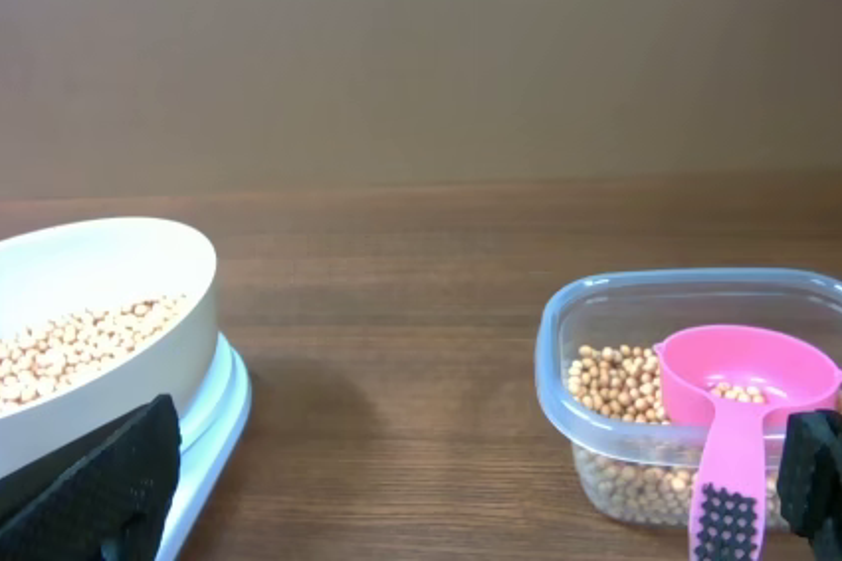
> Compared with the jaws, is the bowl at <107, 262> on the left or the right?
Left.
> Compared with the jaws, is the pink plastic scoop on the left or the right?
Right.
> Compared with the jaws, is the scale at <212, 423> on the left or the right?
Left.
> how far forward along the gripper's pointing direction is the scale relative to the finger tips
0.175 meters.
> How far to go forward till I'm level with the pink plastic scoop?
0.179 meters.
